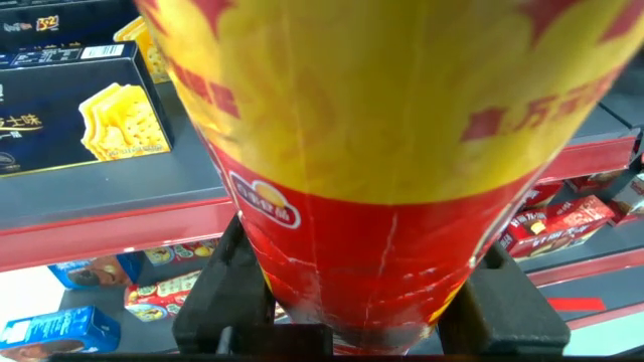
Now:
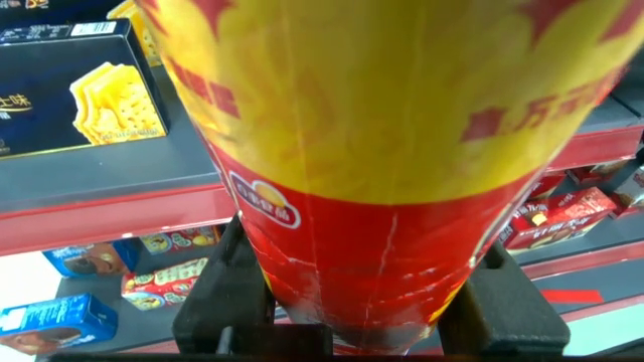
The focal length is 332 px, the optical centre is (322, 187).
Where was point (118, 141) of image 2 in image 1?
[123, 157]
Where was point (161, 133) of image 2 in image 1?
[165, 148]
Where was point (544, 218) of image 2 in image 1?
[543, 227]
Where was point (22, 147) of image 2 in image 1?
[31, 164]
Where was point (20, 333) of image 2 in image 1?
[24, 345]
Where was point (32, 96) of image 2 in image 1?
[43, 115]
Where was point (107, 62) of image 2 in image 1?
[114, 83]
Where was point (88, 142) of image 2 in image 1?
[94, 158]
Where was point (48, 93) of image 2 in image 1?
[58, 112]
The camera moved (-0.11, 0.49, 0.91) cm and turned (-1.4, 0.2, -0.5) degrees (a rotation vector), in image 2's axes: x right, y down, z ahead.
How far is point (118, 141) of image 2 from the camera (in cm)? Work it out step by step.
In image 1: (123, 157)
Lens distortion: small
Corrected for the turn = (123, 157) rotated by (1.4, -0.2, 0.5) degrees = (121, 147)
Shift in y = 147 - 141 = 6 px, too small to triangulate
Depth by eye ≈ 32.1 cm
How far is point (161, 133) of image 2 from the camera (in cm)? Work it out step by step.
In image 1: (165, 148)
Lens distortion: small
Corrected for the turn = (165, 148) rotated by (1.4, -0.2, 0.5) degrees = (163, 138)
Shift in y = 138 - 133 = 5 px, too small to triangulate
Depth by eye ≈ 32.1 cm
